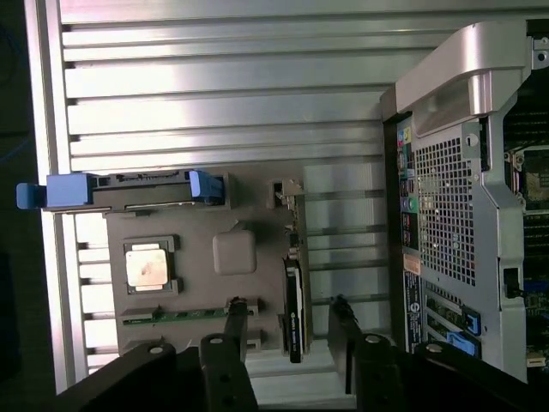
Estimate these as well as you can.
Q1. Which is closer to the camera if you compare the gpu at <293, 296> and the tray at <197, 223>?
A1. Pretty sure it's the gpu.

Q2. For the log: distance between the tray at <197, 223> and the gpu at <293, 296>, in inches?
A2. It comes to 5 in.

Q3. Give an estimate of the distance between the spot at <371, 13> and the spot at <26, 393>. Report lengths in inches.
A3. ~63 in

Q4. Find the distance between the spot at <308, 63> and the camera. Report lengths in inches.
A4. Maybe 15 in.

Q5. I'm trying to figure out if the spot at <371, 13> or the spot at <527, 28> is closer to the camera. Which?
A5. Looks like the spot at <527, 28>.

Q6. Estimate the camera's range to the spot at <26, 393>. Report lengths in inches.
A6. Close to 49 in.

